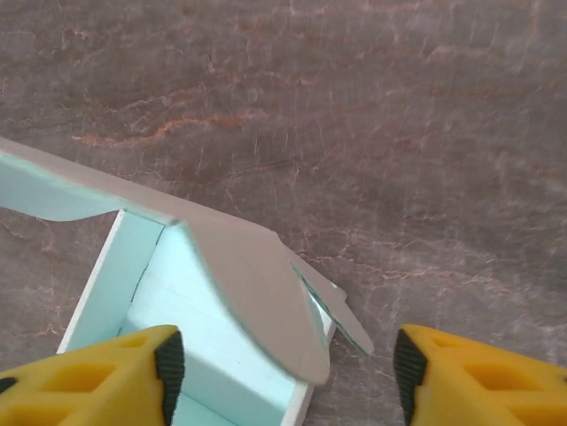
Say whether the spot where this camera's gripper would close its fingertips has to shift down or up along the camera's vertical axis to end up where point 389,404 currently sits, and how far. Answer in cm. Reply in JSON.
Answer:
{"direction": "down", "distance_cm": 7.3}

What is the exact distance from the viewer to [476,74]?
22.2 cm

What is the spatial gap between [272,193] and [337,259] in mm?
65

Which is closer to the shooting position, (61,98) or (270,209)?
(270,209)

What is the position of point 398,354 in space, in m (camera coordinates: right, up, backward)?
(0.029, -0.038, -0.091)

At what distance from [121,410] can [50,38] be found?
0.437 meters

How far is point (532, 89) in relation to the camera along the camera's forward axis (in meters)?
0.210

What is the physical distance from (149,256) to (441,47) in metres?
0.255

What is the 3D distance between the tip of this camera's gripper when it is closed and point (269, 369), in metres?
0.138

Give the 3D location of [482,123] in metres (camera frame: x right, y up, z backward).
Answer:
(0.122, 0.054, -0.214)

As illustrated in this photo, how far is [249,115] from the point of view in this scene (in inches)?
10.50

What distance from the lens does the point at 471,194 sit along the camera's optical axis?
206mm

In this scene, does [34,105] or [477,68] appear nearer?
[477,68]

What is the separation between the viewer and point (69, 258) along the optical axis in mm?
286

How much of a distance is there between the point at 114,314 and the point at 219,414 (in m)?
0.100

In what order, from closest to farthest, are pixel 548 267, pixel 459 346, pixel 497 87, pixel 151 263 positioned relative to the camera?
1. pixel 459 346
2. pixel 548 267
3. pixel 497 87
4. pixel 151 263

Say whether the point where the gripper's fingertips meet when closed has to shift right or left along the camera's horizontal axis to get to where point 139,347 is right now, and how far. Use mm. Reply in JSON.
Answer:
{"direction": "left", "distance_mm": 33}

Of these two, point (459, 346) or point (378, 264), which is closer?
point (459, 346)

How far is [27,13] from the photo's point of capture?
390mm

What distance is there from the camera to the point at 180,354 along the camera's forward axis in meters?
0.092

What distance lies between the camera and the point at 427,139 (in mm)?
222

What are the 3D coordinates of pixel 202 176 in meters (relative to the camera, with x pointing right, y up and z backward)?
(-0.065, 0.026, -0.266)

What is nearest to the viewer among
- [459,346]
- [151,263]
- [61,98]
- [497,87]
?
[459,346]

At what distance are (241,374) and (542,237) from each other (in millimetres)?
195

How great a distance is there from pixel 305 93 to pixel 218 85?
0.249 feet

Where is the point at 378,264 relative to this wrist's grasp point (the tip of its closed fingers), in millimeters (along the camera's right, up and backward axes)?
(56, 2, -119)

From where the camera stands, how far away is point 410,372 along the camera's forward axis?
0.082 metres
